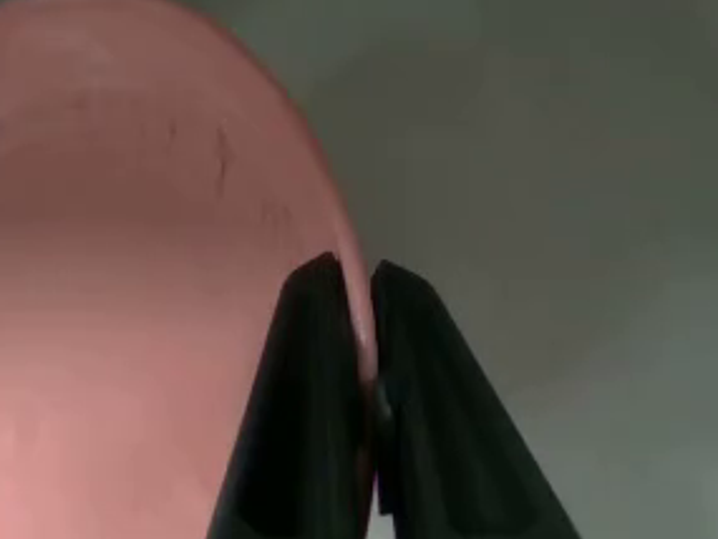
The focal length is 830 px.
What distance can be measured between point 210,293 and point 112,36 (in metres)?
0.048

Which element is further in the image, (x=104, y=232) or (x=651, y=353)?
(x=651, y=353)

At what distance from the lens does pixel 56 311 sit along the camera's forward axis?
0.156m

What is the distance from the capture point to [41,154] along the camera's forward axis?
158 mm

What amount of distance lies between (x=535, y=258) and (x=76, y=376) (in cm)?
15.0

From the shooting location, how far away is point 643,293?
0.791 ft

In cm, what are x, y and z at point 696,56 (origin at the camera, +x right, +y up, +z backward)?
(11.8, 7.5, -30.1)

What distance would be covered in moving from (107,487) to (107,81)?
2.89 inches

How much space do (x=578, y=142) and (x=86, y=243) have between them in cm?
18.3

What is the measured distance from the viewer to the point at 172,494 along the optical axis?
138 mm

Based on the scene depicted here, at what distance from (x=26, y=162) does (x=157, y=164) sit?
1.31 inches

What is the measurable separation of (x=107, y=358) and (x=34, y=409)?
0.067 feet

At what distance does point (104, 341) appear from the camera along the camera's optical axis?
0.492 feet

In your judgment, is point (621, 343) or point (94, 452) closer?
point (94, 452)

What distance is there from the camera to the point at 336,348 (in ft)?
0.321

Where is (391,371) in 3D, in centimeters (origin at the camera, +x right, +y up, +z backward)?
(0.3, -1.2, -9.9)

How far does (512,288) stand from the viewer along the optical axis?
24.9 cm

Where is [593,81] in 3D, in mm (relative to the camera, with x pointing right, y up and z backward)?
(82, 66, -301)

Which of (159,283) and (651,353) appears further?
(651,353)

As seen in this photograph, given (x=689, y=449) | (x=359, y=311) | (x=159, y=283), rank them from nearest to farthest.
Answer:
(x=359, y=311) → (x=159, y=283) → (x=689, y=449)

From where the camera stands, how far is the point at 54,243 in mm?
158

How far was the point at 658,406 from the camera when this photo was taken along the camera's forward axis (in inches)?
8.64

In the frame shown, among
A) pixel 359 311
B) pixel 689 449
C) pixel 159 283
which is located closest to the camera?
pixel 359 311
